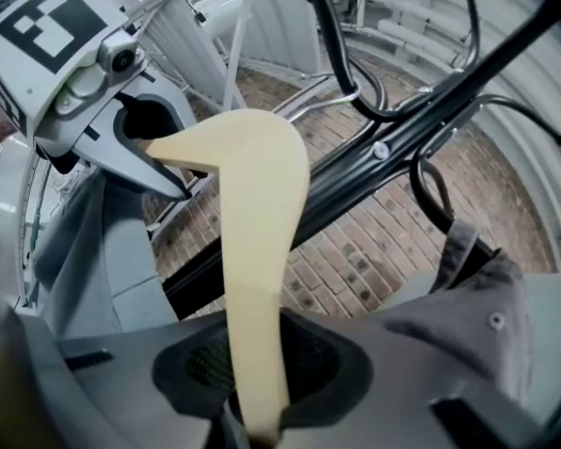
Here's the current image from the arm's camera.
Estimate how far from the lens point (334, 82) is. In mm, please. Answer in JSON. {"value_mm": 637}
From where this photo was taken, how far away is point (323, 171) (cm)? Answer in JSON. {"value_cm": 12.0}
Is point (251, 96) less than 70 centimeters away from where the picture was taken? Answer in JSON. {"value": false}
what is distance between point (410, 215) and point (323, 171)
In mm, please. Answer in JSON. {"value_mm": 627}
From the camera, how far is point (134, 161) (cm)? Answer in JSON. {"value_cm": 8.3}
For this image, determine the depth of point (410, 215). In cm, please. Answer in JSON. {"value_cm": 54.0}
